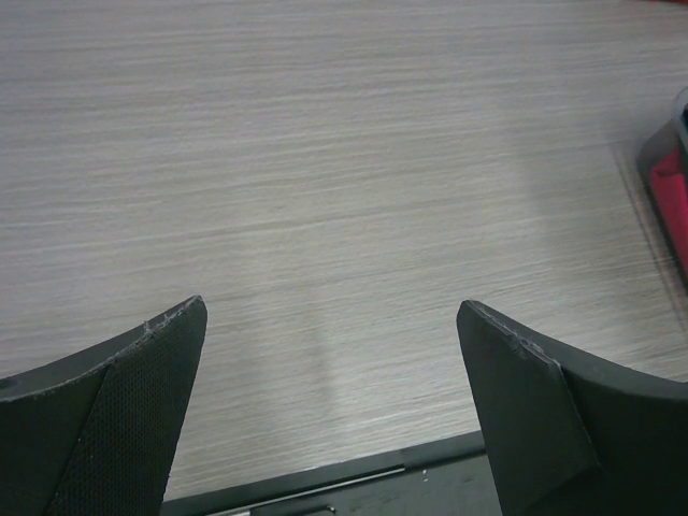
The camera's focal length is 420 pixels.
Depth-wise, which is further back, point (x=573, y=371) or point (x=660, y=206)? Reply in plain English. I think point (x=660, y=206).
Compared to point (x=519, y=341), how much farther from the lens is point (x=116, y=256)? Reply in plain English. Point (x=116, y=256) sits 28.6 cm further back.
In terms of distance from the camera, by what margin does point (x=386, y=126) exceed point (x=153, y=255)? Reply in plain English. by 7.6 cm
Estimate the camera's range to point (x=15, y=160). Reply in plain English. Approximately 40.5 cm.
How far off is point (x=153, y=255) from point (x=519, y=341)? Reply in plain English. It comes to 36.9 cm.
